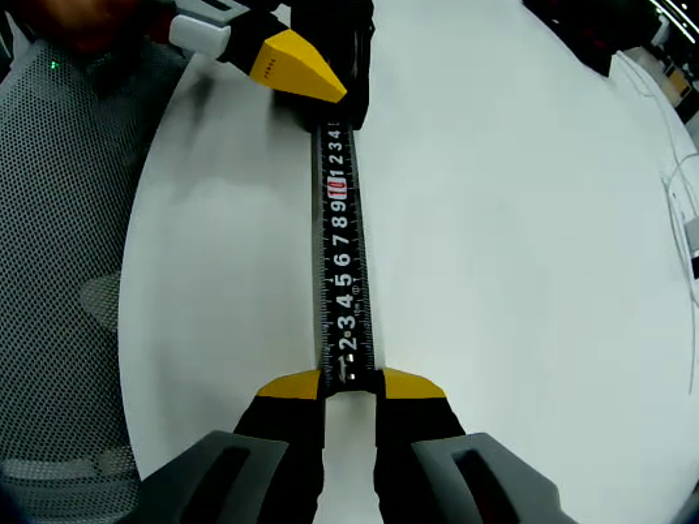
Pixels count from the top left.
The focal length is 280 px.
**Question:** Width across the squat black plastic tape measure at x=346, y=357, please. Answer in centimeters. Return JSON.
**Answer:** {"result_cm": 2.1}

**Question:** Give me the range from the camera to the squat black plastic tape measure at x=346, y=357. Answer in centimeters. Return JSON.
**Answer:** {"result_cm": 10.8}

